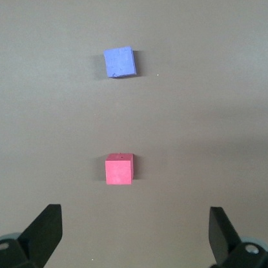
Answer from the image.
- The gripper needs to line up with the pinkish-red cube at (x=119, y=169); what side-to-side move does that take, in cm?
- For the pinkish-red cube at (x=119, y=169): 6.8 cm left.
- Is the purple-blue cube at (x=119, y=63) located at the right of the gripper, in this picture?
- no
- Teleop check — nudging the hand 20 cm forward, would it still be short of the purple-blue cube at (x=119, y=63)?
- yes
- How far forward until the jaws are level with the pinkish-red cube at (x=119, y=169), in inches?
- About 16.9 in, forward only.
